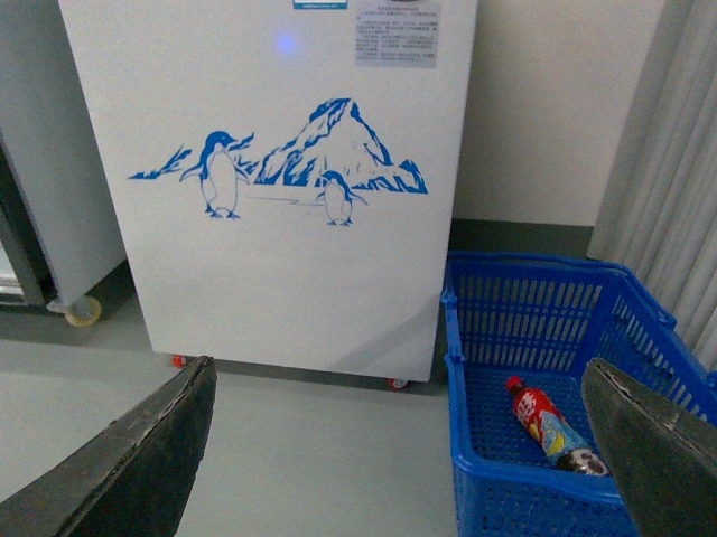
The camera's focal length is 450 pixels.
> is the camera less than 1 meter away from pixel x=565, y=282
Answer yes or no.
yes
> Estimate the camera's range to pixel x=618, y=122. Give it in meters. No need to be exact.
~0.94 meters
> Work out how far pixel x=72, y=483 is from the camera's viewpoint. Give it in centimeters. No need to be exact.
~6 centimeters
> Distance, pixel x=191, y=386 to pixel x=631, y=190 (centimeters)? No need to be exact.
~107 centimeters
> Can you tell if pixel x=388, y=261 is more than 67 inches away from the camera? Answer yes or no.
no
